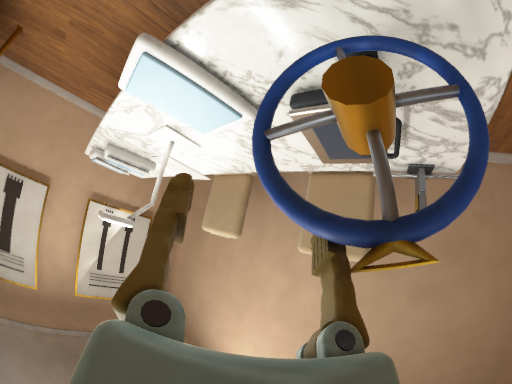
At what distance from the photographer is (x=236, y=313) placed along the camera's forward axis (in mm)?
2022

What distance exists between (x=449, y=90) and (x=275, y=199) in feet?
0.50

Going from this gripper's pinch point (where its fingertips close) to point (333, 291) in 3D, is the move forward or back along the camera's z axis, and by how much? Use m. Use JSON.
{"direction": "back", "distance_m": 0.054}

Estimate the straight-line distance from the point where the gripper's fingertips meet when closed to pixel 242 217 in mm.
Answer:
1507

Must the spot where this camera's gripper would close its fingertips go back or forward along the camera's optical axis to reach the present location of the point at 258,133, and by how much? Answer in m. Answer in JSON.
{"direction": "forward", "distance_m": 0.022}

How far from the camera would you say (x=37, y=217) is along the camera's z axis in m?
1.24

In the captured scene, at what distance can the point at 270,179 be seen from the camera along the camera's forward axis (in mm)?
136

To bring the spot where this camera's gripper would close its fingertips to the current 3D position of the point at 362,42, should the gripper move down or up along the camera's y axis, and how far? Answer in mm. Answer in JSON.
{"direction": "up", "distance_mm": 153}

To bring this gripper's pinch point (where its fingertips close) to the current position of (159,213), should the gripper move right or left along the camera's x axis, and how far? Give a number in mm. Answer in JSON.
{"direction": "left", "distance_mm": 47}

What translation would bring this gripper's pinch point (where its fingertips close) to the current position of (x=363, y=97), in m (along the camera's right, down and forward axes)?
(0.059, -0.067, -0.046)

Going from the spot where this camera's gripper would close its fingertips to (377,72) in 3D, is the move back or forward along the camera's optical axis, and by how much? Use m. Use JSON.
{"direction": "back", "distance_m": 0.048}

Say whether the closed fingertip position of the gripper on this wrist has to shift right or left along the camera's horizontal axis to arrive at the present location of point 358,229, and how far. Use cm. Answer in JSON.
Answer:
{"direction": "right", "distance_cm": 5.4}

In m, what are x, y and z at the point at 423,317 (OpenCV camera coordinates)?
(1.416, 1.061, 0.991)

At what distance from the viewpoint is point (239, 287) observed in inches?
83.48

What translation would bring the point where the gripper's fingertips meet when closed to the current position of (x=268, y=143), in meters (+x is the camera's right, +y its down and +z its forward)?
(0.010, -0.054, 0.021)

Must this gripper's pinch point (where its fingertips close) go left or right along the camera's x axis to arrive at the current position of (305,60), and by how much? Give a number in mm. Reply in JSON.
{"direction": "right", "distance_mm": 47}

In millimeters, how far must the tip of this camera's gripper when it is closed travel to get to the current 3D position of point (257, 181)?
2329

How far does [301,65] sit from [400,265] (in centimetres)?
18.2

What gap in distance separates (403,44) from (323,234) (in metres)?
0.17

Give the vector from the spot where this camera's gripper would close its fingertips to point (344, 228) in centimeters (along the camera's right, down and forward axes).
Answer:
(4.7, 0.5, -3.7)
